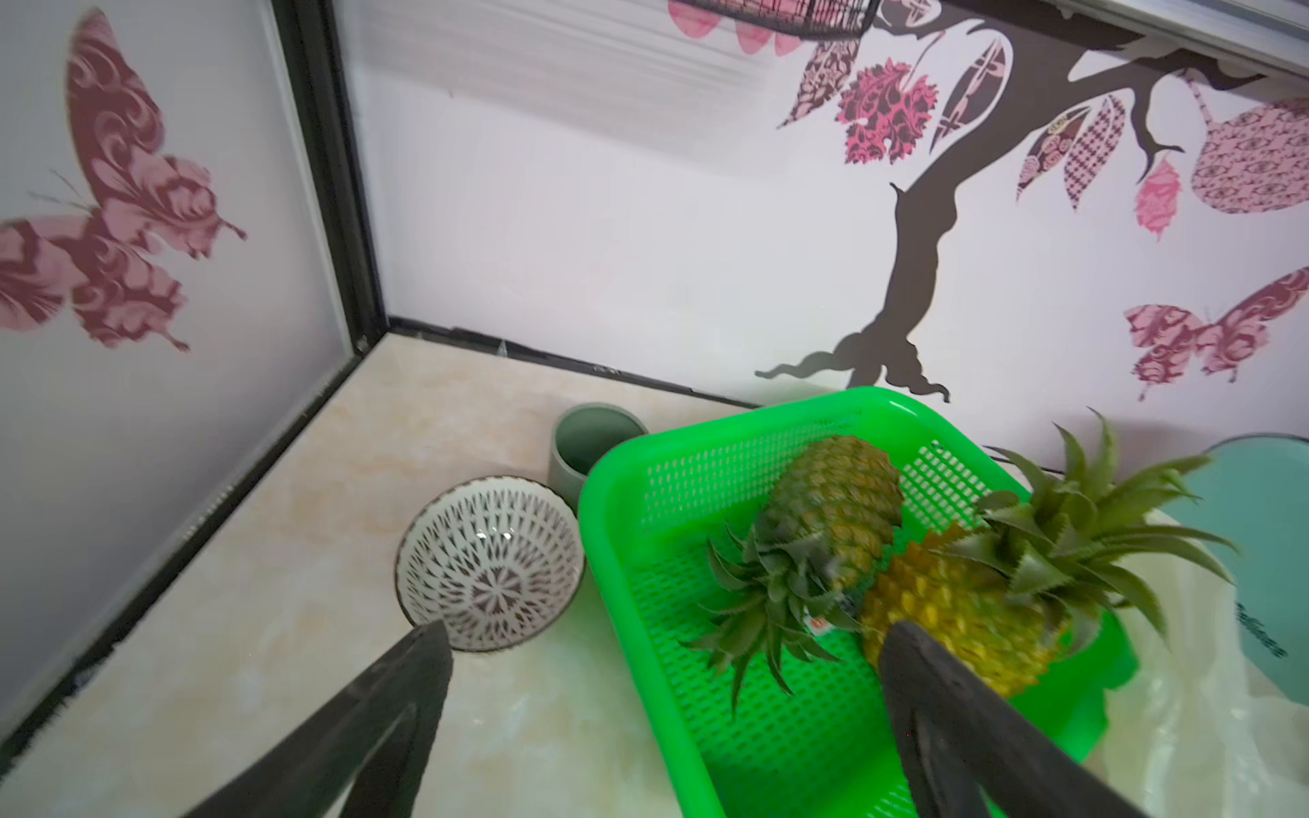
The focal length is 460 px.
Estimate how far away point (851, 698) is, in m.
0.33
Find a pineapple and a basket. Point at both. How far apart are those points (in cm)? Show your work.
Pineapple: pixel (815, 540), depth ≈ 31.7 cm
Basket: pixel (802, 756), depth ≈ 29.3 cm
Offset in the image plane ≈ 12.4 cm
Depth offset = 31.7 − 29.3 = 2.4 cm
Total distance = √(offset in the image plane² + depth offset²) = √(12.4² + 2.4²) = 12.6 cm
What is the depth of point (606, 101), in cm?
39.9
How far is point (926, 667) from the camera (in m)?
0.08
